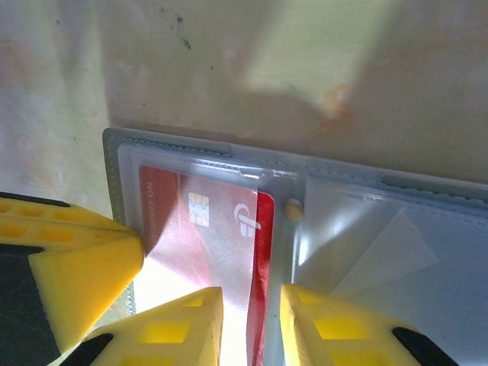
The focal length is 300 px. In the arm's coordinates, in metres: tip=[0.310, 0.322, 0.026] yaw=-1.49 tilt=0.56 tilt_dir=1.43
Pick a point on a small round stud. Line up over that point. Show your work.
Small round stud: at (290, 207)
Where the gripper would land: (260, 289)
Offset right in the picture ≈ 0.010 m
Offset up in the picture ≈ 0.031 m
Picture right, in the arm's axes = (cos(yaw), sin(yaw)) = (cos(-1.49), sin(-1.49)) = (0.081, -0.997)
Picture up, in the arm's axes = (-sin(yaw), cos(yaw)) = (0.997, 0.081)
Move = offset right × picture right + offset up × picture up = 0.010 × (0.081, -0.997) + 0.031 × (0.997, 0.081) = (0.032, -0.007) m
Target = tip + move = (0.310, 0.322) + (0.032, -0.007) = (0.342, 0.315) m
Distance to move = √(0.032² + (-0.007)²) = 0.033 m
Lined up to begin with (within 0.02 m)? 0.033 ≥ 0.02, so no
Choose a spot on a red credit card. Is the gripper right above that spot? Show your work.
Red credit card: at (199, 229)
Where the gripper would land: (260, 289)
Offset right in the picture ≈ -0.023 m
Offset up in the picture ≈ 0.017 m
Picture right, in the arm's axes = (cos(yaw), sin(yaw)) = (cos(-1.49), sin(-1.49)) = (0.081, -0.997)
Picture up, in the arm's axes = (-sin(yaw), cos(yaw)) = (0.997, 0.081)
Move = offset right × picture right + offset up × picture up = -0.023 × (0.081, -0.997) + 0.017 × (0.997, 0.081) = (0.015, 0.024) m
Target = tip + move = (0.310, 0.322) + (0.015, 0.024) = (0.325, 0.346) m
Distance to move = √(0.015² + 0.024²) = 0.028 m
Lined up (within 0.02 m)? 0.028 ≥ 0.02, so no
